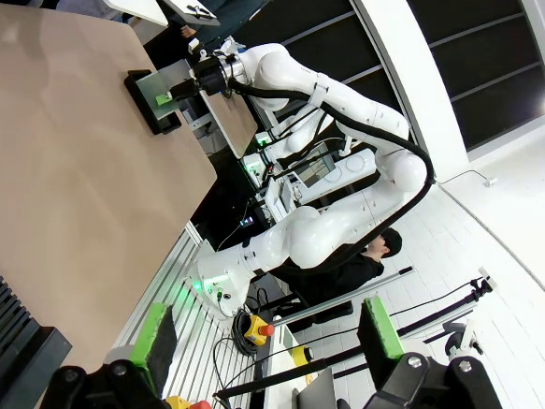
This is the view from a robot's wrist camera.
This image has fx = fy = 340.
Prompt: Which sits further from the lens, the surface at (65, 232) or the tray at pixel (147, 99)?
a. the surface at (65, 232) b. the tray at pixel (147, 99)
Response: b. the tray at pixel (147, 99)

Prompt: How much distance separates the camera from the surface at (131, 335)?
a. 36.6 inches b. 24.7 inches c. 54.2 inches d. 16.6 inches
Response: b. 24.7 inches

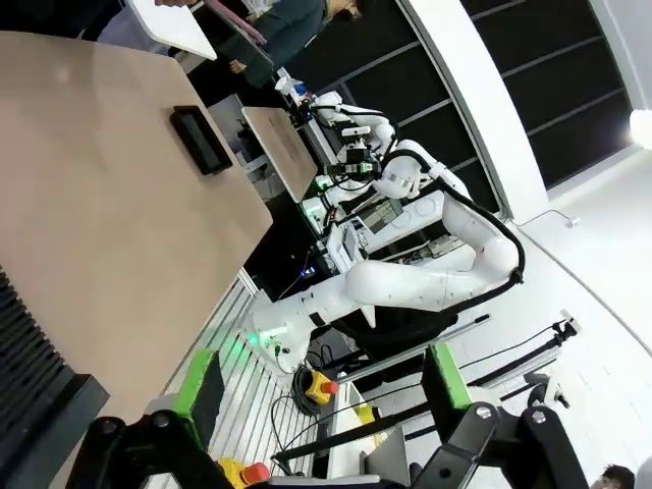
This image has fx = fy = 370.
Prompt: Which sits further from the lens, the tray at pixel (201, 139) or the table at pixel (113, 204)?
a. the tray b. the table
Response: a. the tray

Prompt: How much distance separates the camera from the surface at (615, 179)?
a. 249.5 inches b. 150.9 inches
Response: b. 150.9 inches

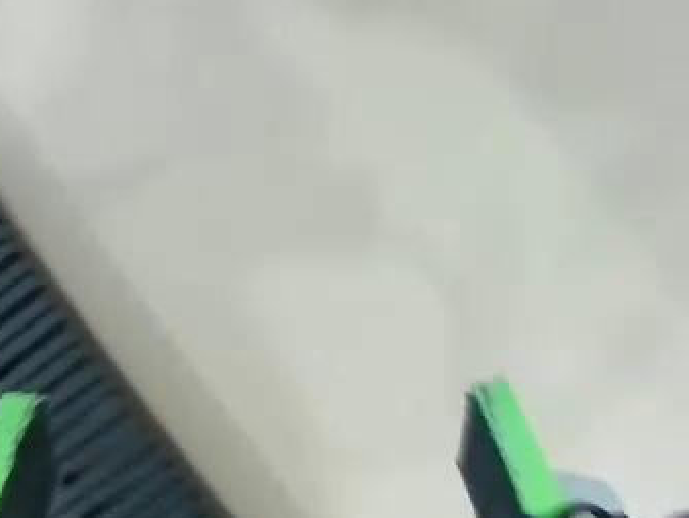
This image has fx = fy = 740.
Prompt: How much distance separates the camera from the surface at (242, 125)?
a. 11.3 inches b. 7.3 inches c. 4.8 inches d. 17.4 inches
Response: a. 11.3 inches

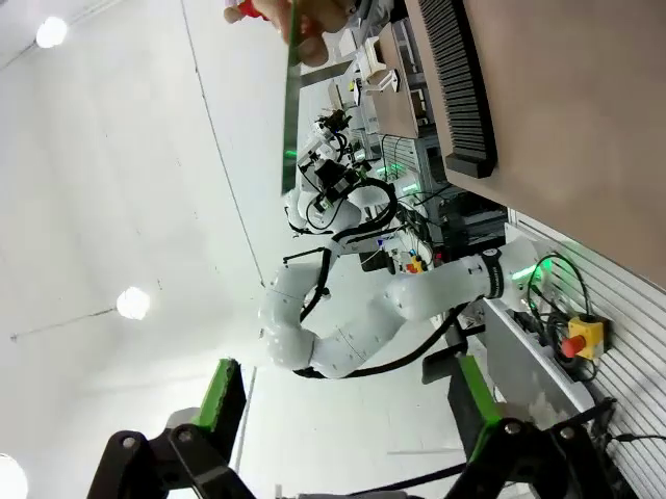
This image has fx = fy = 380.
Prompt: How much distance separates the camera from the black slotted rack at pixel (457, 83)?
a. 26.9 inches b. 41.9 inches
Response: a. 26.9 inches

